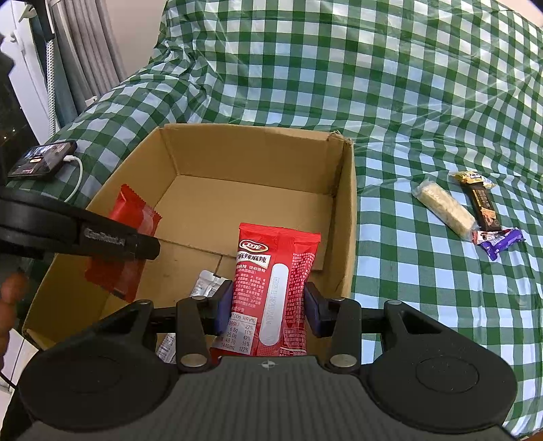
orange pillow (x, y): not visible
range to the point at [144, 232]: 178 millimeters
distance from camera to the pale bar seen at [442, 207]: 332 millimeters
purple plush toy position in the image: not in view
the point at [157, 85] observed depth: 425 millimeters
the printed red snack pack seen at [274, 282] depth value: 139 millimeters
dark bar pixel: [481, 200]
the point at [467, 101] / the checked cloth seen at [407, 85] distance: 154 millimeters
